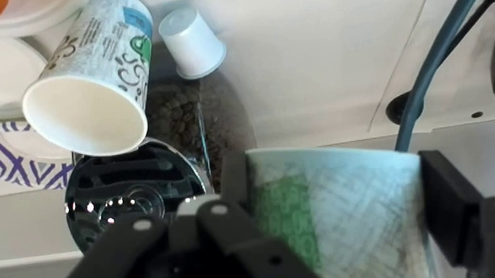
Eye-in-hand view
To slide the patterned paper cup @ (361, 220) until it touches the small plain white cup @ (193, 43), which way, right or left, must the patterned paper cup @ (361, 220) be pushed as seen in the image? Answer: Left
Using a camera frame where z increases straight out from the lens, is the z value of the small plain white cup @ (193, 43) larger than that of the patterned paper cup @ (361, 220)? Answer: Yes
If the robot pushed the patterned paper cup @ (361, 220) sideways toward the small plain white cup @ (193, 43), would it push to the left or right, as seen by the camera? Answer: Left
